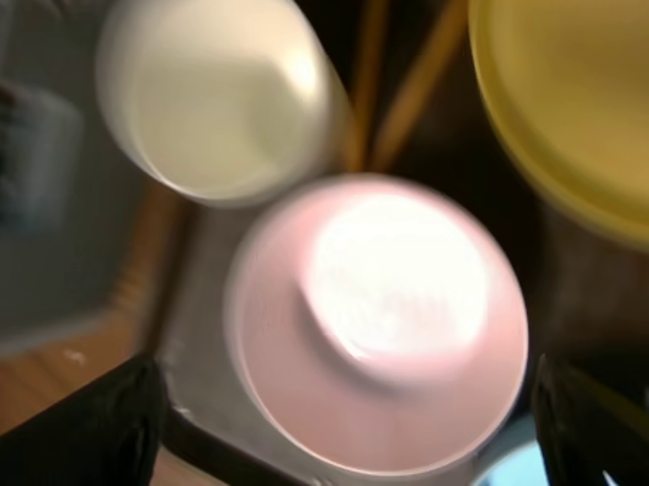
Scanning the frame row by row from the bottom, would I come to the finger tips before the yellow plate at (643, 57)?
Yes.
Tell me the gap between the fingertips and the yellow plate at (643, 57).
Approximately 19.3 cm.
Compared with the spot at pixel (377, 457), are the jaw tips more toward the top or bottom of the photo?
Top.
